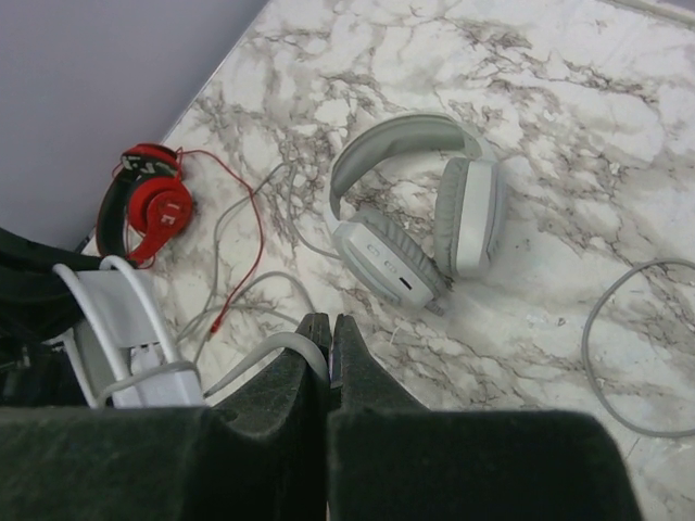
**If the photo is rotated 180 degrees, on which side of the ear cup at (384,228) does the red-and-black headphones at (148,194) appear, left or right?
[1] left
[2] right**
[2]

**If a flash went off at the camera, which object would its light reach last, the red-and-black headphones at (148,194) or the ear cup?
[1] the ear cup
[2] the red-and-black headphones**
[2]

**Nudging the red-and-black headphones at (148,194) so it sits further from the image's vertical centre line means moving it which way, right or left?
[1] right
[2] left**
[2]

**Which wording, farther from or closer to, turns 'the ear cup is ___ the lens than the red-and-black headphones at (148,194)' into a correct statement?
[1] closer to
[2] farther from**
[1]

